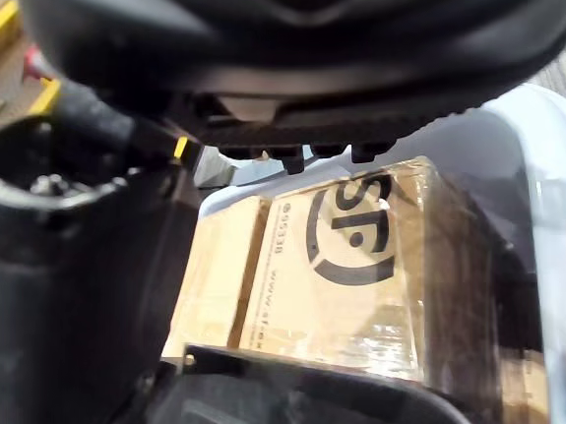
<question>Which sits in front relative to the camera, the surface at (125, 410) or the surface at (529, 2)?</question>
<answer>the surface at (529, 2)</answer>
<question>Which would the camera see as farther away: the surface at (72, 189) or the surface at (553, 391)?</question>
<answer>the surface at (553, 391)</answer>
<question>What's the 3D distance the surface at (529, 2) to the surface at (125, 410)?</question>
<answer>115 millimetres</answer>
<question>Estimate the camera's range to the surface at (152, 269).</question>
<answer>66 millimetres</answer>
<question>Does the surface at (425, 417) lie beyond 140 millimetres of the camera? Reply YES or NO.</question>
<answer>NO</answer>
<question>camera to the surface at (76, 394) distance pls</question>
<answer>60 millimetres</answer>
